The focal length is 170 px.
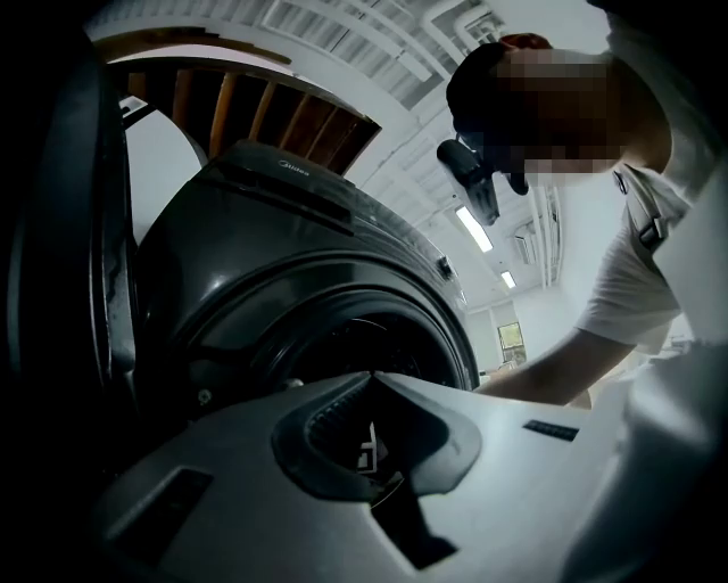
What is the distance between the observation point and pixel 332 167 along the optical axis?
167.6 cm

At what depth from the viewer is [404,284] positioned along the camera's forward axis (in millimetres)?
262

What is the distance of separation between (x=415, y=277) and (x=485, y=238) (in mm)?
2685

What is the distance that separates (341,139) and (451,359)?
185.6cm

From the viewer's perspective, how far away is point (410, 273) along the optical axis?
276mm

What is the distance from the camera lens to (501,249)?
2922 mm

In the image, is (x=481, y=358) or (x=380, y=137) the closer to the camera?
(x=380, y=137)

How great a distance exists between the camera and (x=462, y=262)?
11.071ft

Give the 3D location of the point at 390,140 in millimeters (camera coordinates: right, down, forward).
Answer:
(221, -1375, 1277)

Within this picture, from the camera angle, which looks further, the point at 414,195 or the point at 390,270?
the point at 414,195

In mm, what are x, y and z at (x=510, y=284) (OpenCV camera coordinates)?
(3660, -142, 3625)

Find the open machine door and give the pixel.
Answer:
(57, 228)

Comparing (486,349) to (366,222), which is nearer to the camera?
(366,222)

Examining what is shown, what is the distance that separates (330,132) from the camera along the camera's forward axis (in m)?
1.211

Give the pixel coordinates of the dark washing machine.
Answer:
(286, 228)

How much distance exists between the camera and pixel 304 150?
49.16 inches

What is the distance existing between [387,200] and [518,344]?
5.737 metres

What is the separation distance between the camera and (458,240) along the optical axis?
2.650 meters

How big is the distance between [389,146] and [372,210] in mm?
1617
